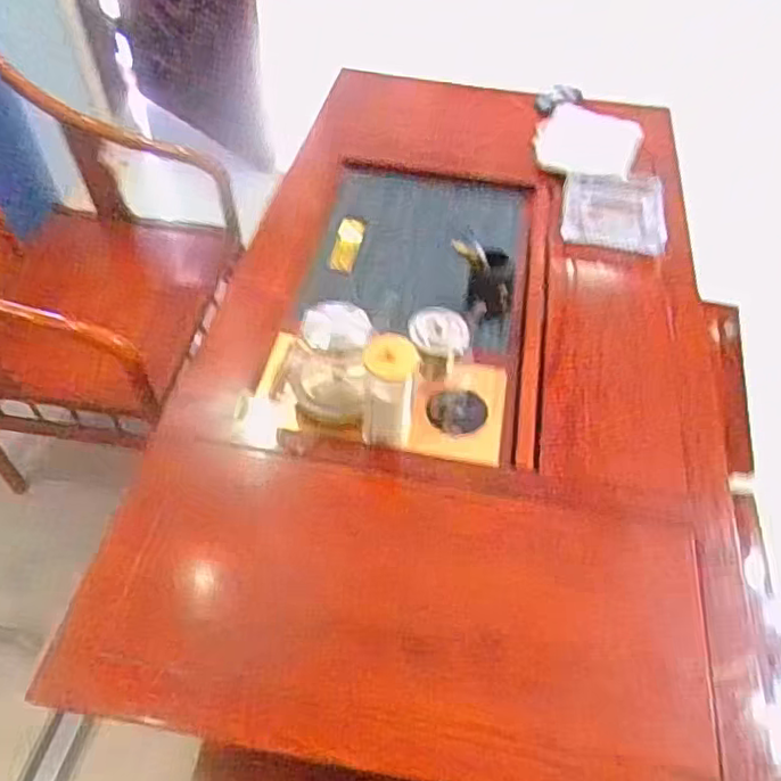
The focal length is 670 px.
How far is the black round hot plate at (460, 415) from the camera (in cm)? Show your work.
Opposite edges: (426, 412), (488, 412)
True span ≈ 9.5 cm
Span in the image = 488 - 426 = 62 px
Depth = focal length × true span / span in the image = 670 × 9.5 / 62 = 102.7 cm
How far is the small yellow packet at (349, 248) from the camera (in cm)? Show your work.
Opposite edges: (355, 218), (337, 272)
True span ≈ 11.1 cm
Span in the image = √((355 - 337)² + (272 - 218)²) = 57 px
Depth = focal length × true span / span in the image = 670 × 11.1 / 57 = 130.5 cm
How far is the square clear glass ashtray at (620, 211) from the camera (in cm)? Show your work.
Opposite edges: (561, 217), (665, 217)
True span ≈ 20.4 cm
Span in the image = 665 - 561 = 104 px
Depth = focal length × true span / span in the image = 670 × 20.4 / 104 = 131.4 cm
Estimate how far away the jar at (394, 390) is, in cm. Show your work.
Opposite edges: (395, 333), (379, 445)
True span ≈ 15.4 cm
Span in the image = √((395 - 379)² + (445 - 333)²) = 113 px
Depth = focal length × true span / span in the image = 670 × 15.4 / 113 = 91.3 cm
